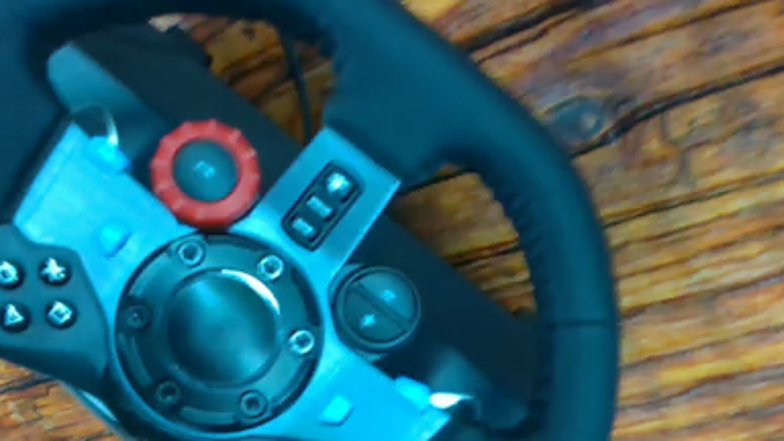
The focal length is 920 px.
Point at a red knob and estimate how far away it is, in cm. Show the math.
Pixel: (209, 215)
Opposite edges: (171, 133), (243, 214)
Apparent span = √((243 − 171)² + (214 − 133)²) = 108 px
Actual span ≈ 3.6 cm
Distance from the camera = focal length × actual span ÷ apparent span = 920 × 3.6 ÷ 108 = 30.7 cm
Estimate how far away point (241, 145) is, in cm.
31.7
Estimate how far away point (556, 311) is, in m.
0.320
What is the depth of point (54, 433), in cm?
64.4
